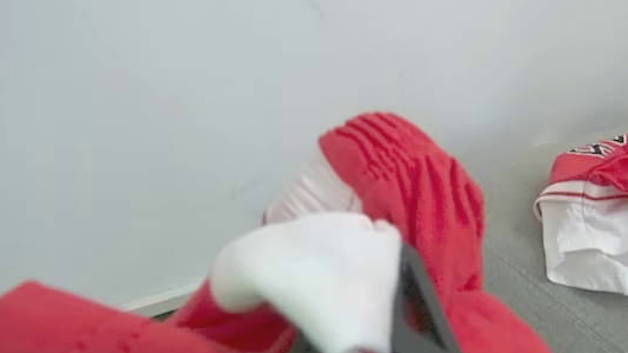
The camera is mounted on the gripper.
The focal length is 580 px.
what is distance of pixel (293, 116) to the camera
Reply in plain English.
Pixel (293, 116) has a depth from the camera of 72 cm.
Tell me the distance from the viewpoint to pixel (108, 26). Reply in plain English.
Along the camera's viewing axis, pixel (108, 26) is 54 cm out.
How far away from the viewer does pixel (268, 47) sit? Reply in plain English.
The picture puts pixel (268, 47) at a depth of 65 cm.
Report the point-to-point distance between pixel (595, 27) and pixel (12, 63). Reply in plain English.
Pixel (595, 27) and pixel (12, 63) sit about 89 cm from each other.
Tell me which of pixel (81, 192) and pixel (595, 27) sits nearer to the lens. Reply in plain English.
Pixel (81, 192) and pixel (595, 27) differ in depth, and the closer of them is pixel (81, 192).
